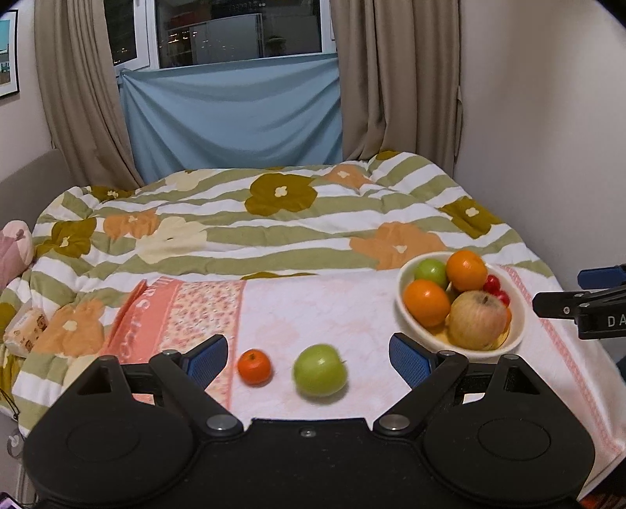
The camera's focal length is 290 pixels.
The green apple at (320, 370) is roughly 2 inches across.
The 3D distance between the small tangerine at (254, 367) and the green-striped floral quilt at (274, 219) comes to 27 inches.
The straight-line distance between the green apple at (320, 370) and the pink-and-white towel at (313, 313) is 5 inches.
From the viewpoint of this photo, the green-striped floral quilt at (274, 219) is 36 inches away.
